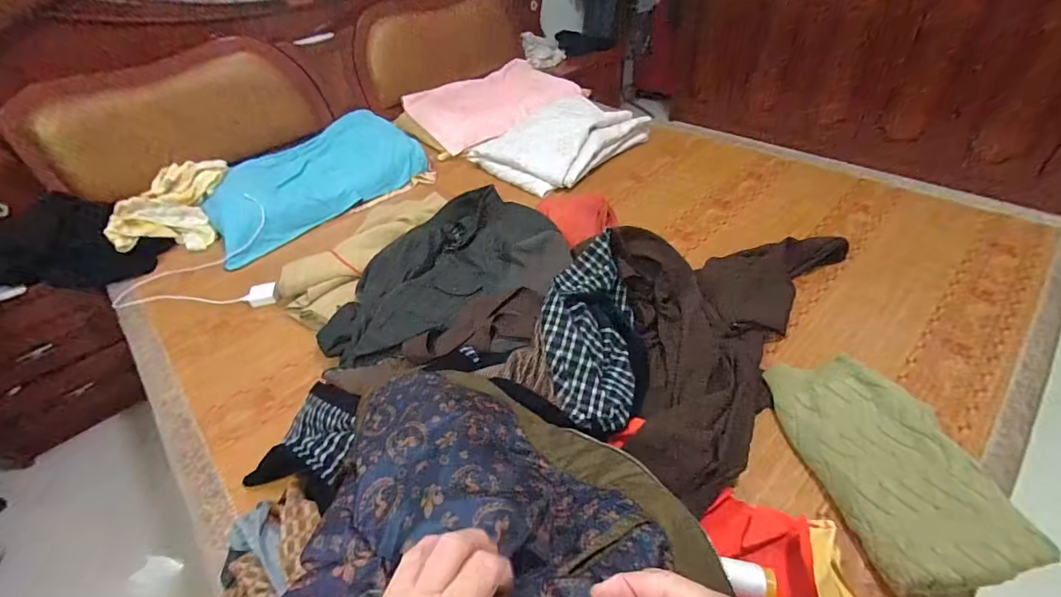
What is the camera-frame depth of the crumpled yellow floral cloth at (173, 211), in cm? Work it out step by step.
Opposite edges: (103, 231), (216, 232)
Physical span across the view ≈ 32.1 cm
Span in pixels = √((216 − 103)² + (232 − 231)²) = 113 px
Focal length ≈ 450 px
Distance from the camera = focal length × physical span ÷ span in pixels = 450 × 32.1 ÷ 113 = 127.8 cm
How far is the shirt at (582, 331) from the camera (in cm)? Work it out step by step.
Opposite edges: (575, 255), (621, 430)
Physical span across the view ≈ 30.4 cm
Span in pixels = √((621 − 575)² + (430 − 255)²) = 181 px
Distance from the camera = focal length × physical span ÷ span in pixels = 450 × 30.4 ÷ 181 = 75.6 cm
